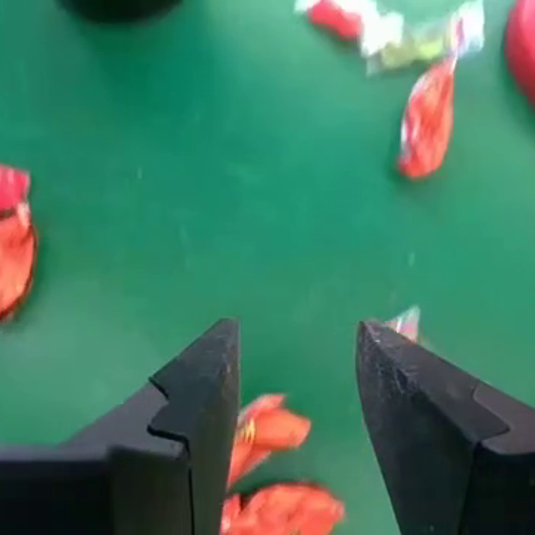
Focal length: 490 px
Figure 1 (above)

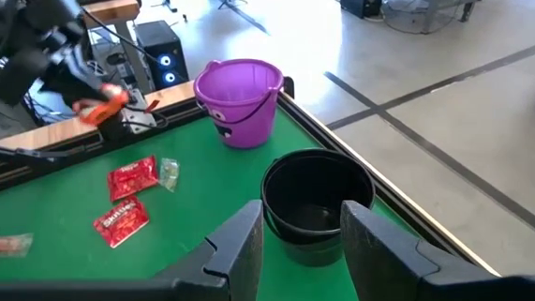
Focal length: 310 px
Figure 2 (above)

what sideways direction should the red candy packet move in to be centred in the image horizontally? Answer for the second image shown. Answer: right
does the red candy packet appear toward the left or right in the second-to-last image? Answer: right
